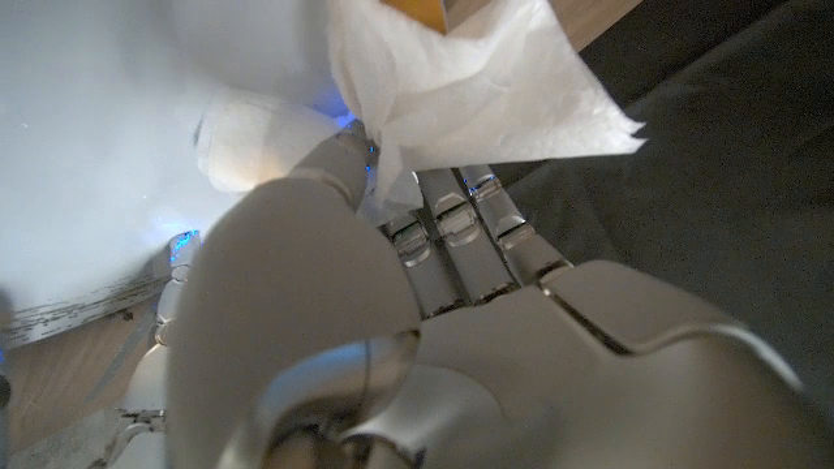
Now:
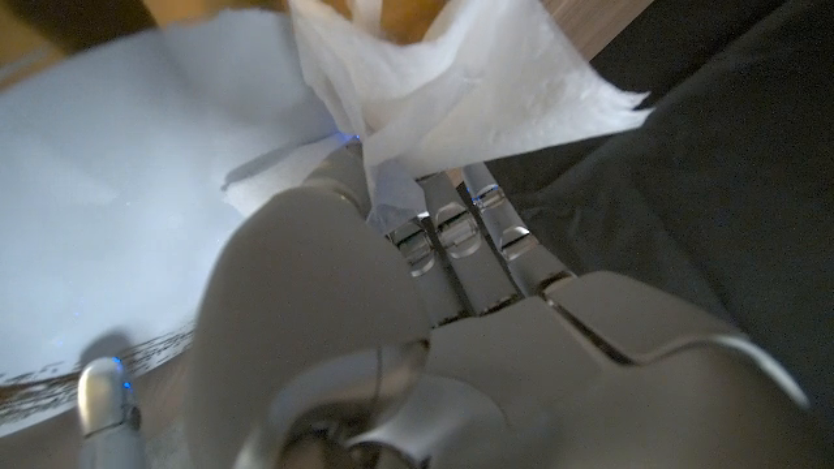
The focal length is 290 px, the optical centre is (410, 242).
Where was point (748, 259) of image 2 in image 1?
[660, 233]
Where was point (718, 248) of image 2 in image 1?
[637, 221]
